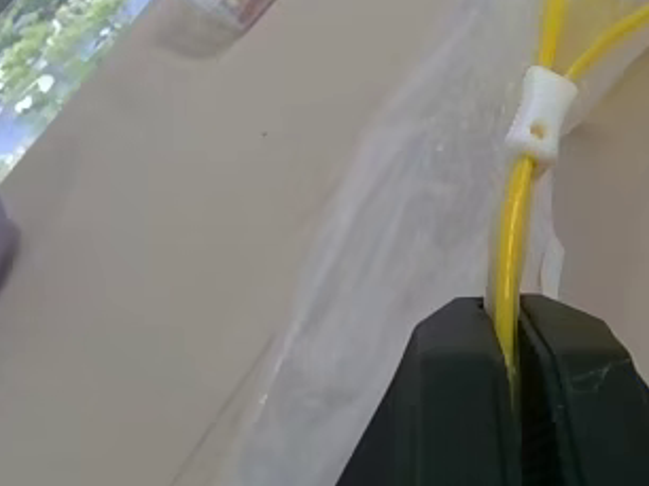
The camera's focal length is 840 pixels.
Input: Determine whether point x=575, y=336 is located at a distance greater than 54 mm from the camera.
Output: yes
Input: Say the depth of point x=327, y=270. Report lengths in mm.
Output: Approximately 209 mm.
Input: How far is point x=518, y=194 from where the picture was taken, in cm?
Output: Approximately 11.3 cm.
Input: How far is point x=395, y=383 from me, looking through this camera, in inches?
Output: Around 3.0 in.
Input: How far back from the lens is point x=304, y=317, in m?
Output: Looks like 0.208 m.
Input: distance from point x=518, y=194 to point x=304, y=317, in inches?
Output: approx 4.0 in
